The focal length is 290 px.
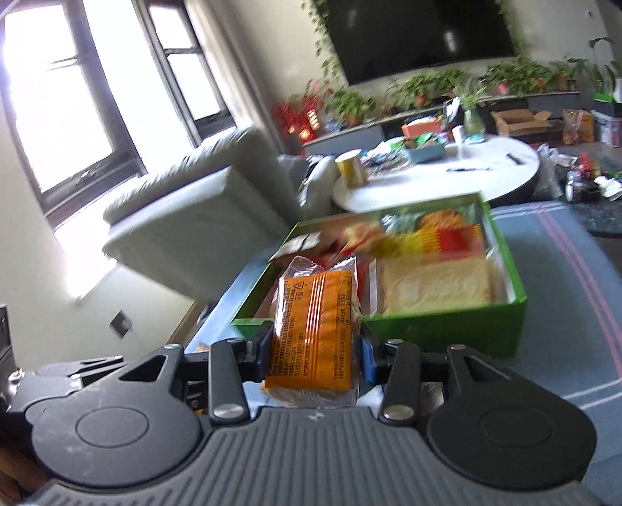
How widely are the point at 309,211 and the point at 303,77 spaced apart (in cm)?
193.8

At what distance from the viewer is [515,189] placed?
57.9 centimetres

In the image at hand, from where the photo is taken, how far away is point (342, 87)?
6.877 ft

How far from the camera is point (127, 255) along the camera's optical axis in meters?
0.697

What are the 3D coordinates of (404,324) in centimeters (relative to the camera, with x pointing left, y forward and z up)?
(-6.7, 20.6, -4.9)

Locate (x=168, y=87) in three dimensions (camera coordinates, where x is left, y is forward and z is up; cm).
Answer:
(96.7, 149.8, 114.0)

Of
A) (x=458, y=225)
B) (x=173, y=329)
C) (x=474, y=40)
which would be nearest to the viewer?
(x=458, y=225)

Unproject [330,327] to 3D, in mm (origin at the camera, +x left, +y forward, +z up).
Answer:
(-7, 116, -28)

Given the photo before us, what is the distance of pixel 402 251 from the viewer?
0.949ft

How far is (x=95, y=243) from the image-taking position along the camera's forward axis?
0.978 meters

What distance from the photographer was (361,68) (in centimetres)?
196.5

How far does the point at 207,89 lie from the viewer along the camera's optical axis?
1920mm

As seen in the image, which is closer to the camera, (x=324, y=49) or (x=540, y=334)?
(x=540, y=334)

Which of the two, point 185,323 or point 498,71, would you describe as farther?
point 498,71

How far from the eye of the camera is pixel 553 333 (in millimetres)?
187

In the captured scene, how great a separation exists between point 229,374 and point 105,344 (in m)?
1.164

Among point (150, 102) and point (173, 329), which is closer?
point (173, 329)

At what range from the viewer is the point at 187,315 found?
134.3 cm

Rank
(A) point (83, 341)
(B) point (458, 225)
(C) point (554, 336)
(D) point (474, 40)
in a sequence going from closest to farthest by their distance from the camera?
(C) point (554, 336), (B) point (458, 225), (A) point (83, 341), (D) point (474, 40)

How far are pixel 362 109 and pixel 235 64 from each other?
109.7cm

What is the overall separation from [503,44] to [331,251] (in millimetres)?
2649

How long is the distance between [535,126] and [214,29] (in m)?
2.560

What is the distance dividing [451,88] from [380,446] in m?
2.472
